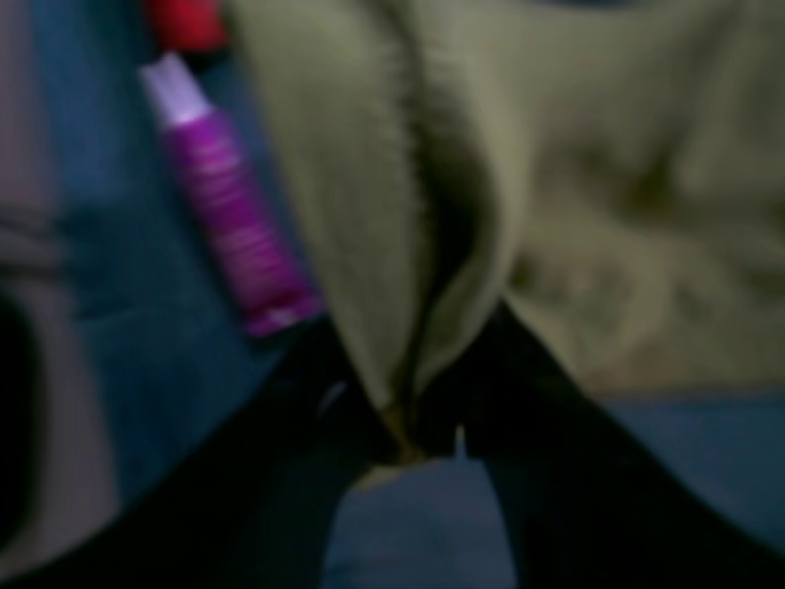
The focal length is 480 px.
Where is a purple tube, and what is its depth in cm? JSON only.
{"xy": [276, 296], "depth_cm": 15.8}
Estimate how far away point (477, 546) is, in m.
0.204
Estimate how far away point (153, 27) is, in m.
0.132
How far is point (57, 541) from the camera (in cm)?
17.5
